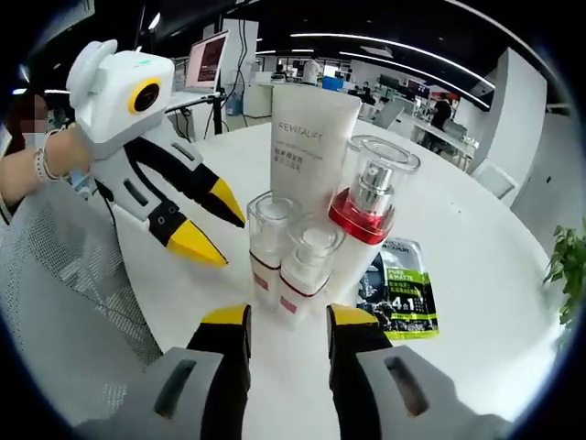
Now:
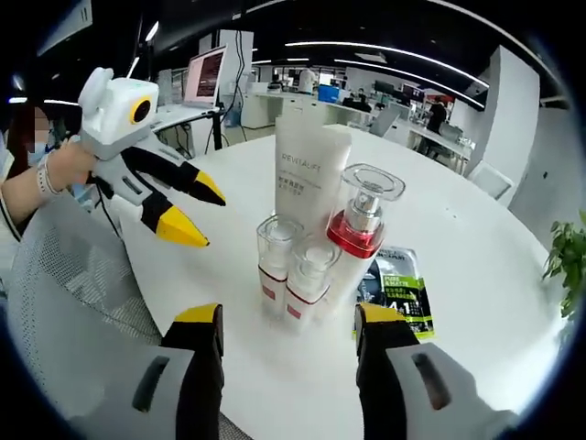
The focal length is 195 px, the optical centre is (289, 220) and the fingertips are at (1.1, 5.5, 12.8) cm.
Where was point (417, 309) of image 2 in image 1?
[422, 306]
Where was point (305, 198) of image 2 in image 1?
[304, 171]
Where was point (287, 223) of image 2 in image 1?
[282, 200]
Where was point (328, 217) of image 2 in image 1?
[330, 195]
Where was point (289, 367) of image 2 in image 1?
[284, 366]
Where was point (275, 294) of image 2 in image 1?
[267, 284]
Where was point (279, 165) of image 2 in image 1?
[276, 136]
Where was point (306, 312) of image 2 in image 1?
[302, 305]
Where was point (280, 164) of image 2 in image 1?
[277, 135]
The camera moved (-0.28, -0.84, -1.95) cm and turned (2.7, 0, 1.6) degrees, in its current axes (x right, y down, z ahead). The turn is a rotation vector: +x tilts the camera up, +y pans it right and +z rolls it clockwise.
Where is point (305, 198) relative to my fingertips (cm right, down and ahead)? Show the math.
In image 1: (304, 171)
Lens distortion: small
With the camera's turn undone = (304, 171) rotated by (-2.7, 0, -1.6) degrees = (303, 180)
Disparity in y = 180 − 198 = -18 px
Pixels from centre = 180 − 220 = -40 px
Depth = (focal length × move down − pixels from centre × move ahead) / disparity = (195 × (-0.84) − (-40) × (-1.95)) / (-18) = (-163.8 − 78) / (-18) = -241.8 / (-18) = 13.4 cm
Right of the camera = (x − centre x) × depth / focal length = (305 − 289) × 13.4 / 195 = 1.1 cm
Down from the camera = (y − centre y) × depth / focal length = (198 − 220) × 13.4 / 195 = -1.5 cm
From the fingertips = (right, down, depth) − fingertips = (1.1, -1.5, 13.4) − (1.1, 5.5, 12.8) = (0.0, -7.0, 0.6) cm
Between the fingers? no
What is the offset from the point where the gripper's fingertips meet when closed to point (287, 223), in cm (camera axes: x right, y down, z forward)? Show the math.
In image 1: (282, 200)
Lens distortion: small
With the camera's turn undone = (282, 200) rotated by (-2.7, 0, -1.6) degrees = (282, 209)
Disparity in y = 209 − 223 = -14 px
Pixels from centre = 209 − 220 = -11 px
Depth = (focal length × move down − pixels from centre × move ahead) / disparity = (195 × (-0.84) − (-11) × (-1.95)) / (-14) = (-163.8 − 21.45) / (-14) = -185.25 / (-14) = 13.2 cm
Right of the camera = (x − centre x) × depth / focal length = (287 − 289) × 13.2 / 195 = -0.1 cm
Down from the camera = (y − centre y) × depth / focal length = (223 − 220) × 13.2 / 195 = 0.2 cm
From the fingertips = (right, down, depth) − fingertips = (-0.1, 0.2, 13.2) − (1.1, 5.5, 12.8) = (-1.2, -5.3, 0.4) cm
Between the fingers? no
